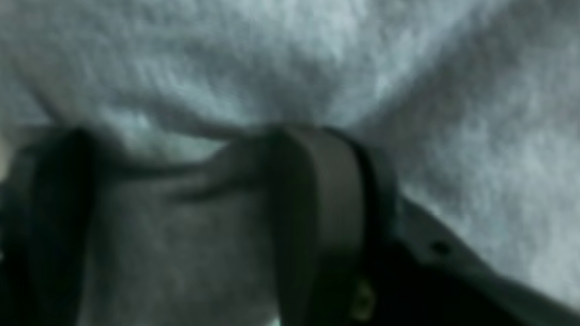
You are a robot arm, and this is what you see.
- Depth-wise, which is further back, the spot at (142,188) or the spot at (423,1)?
- The farther one is the spot at (423,1).
- How far does the spot at (23,4) sit from the T-shirt at (397,29)? Use cm.
- About 8.0 cm.
- Calculate the distance from the spot at (142,188) to the spot at (517,144). Use cm.
- My estimate is 9.1 cm.
- is the T-shirt at (397,29) closer than 20 cm to the camera
Write 1 for yes and 0 for no.
- 1
- Range to the spot at (344,48)? Use cm.
- Close to 12.3 cm.
